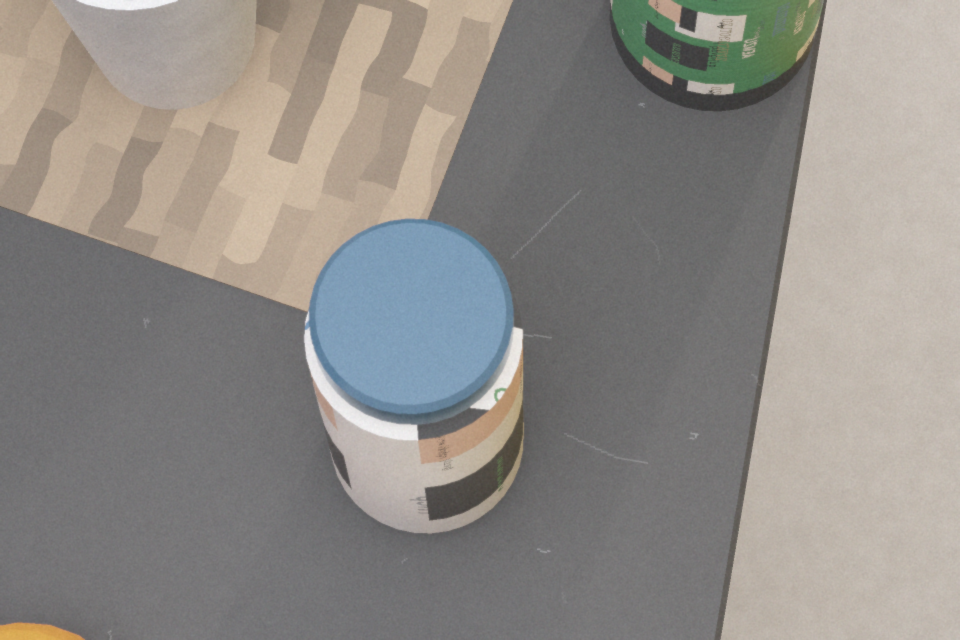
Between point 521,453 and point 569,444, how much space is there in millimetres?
19

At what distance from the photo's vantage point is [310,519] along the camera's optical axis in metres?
0.911

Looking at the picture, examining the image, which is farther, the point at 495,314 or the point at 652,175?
the point at 652,175

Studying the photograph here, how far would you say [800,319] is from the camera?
5.192 ft

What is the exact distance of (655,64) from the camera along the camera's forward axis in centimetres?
92.9

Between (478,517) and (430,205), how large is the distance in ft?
0.349

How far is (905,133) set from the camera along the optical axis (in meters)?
1.614

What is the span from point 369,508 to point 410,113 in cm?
13.8

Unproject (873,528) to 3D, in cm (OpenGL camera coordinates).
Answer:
(20.9, -11.1, -154.7)

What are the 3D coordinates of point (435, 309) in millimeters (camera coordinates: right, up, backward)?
(-12, 3, -787)

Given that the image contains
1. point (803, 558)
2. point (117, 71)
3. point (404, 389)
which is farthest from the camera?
point (803, 558)

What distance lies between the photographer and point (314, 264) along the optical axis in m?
0.935

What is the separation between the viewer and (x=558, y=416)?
92.0 centimetres

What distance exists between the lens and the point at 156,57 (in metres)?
0.894

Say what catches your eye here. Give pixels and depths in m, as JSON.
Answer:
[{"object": "jar", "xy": [418, 374], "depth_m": 0.782}]

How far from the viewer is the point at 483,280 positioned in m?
0.790

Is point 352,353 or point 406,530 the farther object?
point 406,530

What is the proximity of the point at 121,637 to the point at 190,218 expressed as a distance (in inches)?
5.44
